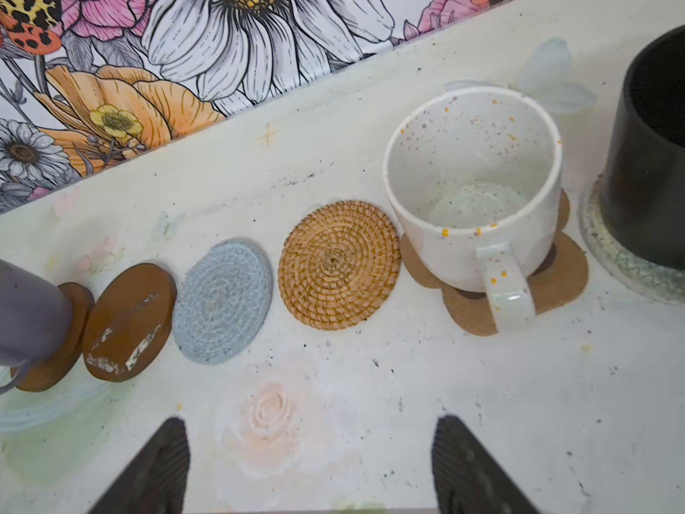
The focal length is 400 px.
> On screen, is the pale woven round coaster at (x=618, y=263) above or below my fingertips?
Above
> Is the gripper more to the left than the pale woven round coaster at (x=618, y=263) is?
Yes
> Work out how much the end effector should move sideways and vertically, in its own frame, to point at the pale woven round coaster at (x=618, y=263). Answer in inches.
7.5 inches to the right, 2.0 inches down
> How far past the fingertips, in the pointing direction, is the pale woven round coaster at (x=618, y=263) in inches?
5.5 inches
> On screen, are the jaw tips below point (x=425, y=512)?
No
